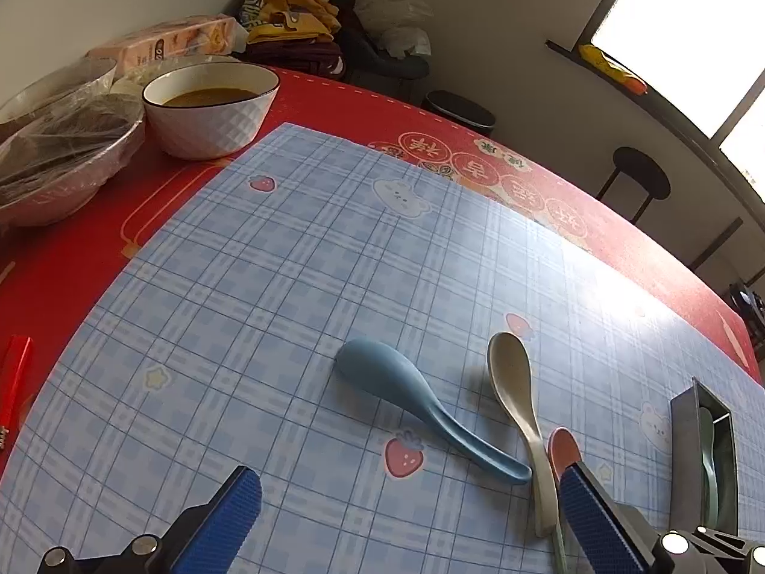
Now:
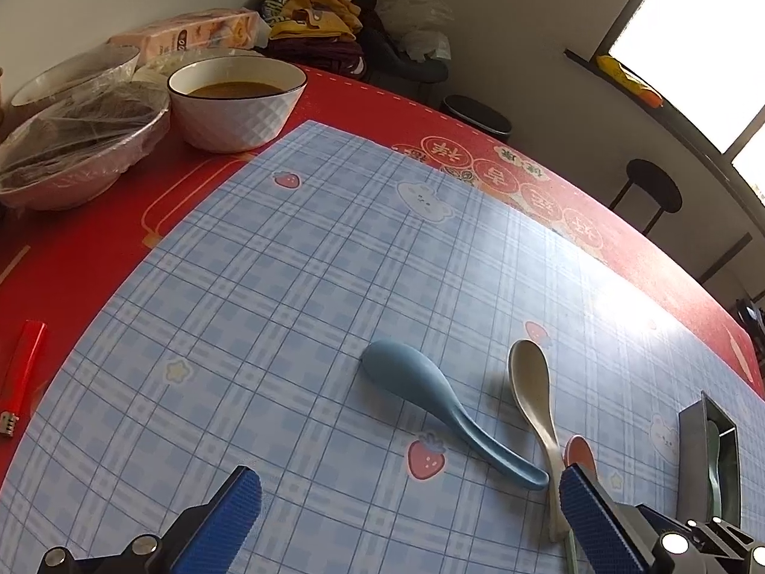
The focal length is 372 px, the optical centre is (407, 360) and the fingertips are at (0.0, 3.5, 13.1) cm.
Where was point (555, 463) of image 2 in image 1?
[538, 456]
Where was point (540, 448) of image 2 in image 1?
[522, 442]
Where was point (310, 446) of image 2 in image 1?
[286, 447]
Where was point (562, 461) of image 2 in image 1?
[545, 454]
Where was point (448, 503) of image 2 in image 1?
[428, 500]
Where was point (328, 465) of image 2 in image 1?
[305, 466]
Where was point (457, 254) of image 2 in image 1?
[435, 249]
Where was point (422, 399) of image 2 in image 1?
[398, 397]
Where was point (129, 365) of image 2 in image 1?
[111, 374]
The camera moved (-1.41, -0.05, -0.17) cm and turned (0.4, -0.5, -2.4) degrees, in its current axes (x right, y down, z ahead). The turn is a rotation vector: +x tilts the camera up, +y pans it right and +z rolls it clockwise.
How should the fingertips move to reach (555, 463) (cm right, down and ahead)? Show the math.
Same point in image 1: (538, 456)
Lens distortion: too large to triangulate
Depth ≈ 23.3 cm
Right of the camera ≈ 10.1 cm
Down from the camera ≈ 7.0 cm
From the fingertips = (right, down, depth) − fingertips = (10.1, 7.0, 23.3) − (0.0, 3.5, 13.1) = (10.1, 3.5, 10.2) cm
Would closing now pinch that exact spot? no
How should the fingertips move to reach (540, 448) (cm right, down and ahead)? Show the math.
Same point in image 1: (522, 442)
Lens distortion: too large to triangulate
Depth ≈ 25.4 cm
Right of the camera ≈ 9.7 cm
Down from the camera ≈ 6.4 cm
From the fingertips = (right, down, depth) − fingertips = (9.7, 6.4, 25.4) − (0.0, 3.5, 13.1) = (9.7, 2.9, 12.3) cm
Would closing now pinch that exact spot? no
